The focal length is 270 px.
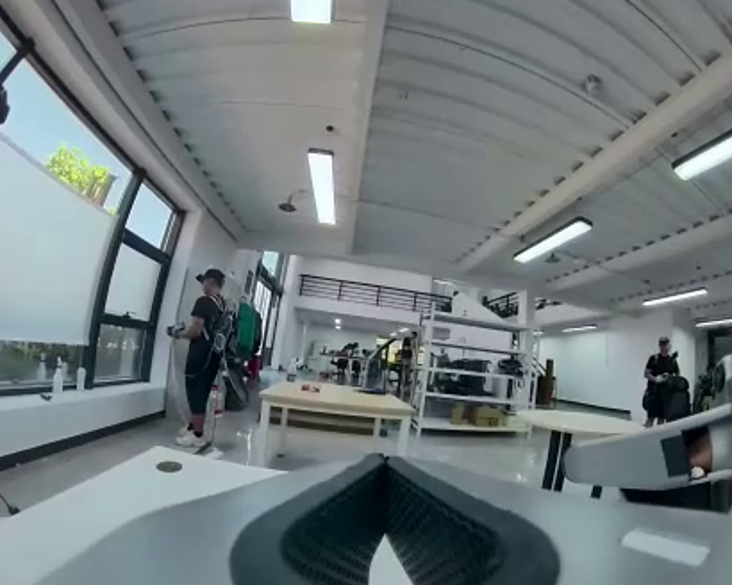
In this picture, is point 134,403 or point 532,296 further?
point 532,296

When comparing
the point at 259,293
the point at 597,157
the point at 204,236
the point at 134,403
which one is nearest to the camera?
the point at 597,157

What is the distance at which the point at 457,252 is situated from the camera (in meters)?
4.201

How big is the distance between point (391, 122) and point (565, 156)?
146.1cm

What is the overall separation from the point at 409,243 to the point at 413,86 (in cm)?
264.9

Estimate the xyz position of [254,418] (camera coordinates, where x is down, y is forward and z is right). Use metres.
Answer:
(1.609, 3.143, -1.479)

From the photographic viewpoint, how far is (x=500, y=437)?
3.462 meters

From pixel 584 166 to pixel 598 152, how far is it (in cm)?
19.0

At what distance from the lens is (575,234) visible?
2.292 m

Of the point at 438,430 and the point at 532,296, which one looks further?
the point at 532,296

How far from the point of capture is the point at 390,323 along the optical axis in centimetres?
531.7

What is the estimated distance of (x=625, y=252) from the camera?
2.876 m

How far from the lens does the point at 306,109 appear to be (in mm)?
1959

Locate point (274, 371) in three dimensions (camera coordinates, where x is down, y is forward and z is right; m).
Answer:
(1.497, 4.893, -1.782)

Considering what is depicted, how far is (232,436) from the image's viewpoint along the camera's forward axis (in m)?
2.424

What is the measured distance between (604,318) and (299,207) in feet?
21.461

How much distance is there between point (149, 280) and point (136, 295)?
254 mm

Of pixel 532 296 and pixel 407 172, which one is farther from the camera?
pixel 532 296

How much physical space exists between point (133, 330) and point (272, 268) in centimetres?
310.9

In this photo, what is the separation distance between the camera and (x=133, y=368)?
244.6 cm

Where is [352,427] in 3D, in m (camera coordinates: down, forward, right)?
(1.742, 3.212, -0.188)

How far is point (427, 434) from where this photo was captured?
341.0 centimetres

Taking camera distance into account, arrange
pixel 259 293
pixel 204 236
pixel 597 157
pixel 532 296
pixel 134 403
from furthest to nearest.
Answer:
pixel 259 293, pixel 532 296, pixel 204 236, pixel 134 403, pixel 597 157
